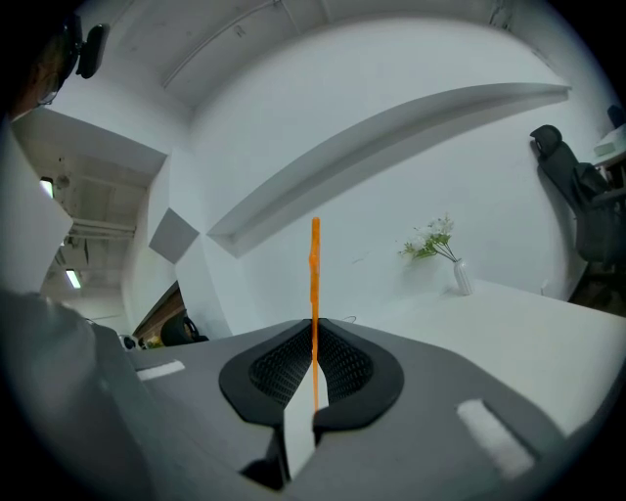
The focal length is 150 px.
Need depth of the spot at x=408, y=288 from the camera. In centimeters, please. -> 51.3 cm
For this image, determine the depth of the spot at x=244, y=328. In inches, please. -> 23.9 in
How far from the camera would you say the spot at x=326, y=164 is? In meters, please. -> 0.619 m
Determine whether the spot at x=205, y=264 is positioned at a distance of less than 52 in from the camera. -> yes
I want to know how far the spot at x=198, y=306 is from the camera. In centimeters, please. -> 63.6 cm
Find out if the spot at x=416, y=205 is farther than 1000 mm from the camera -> no
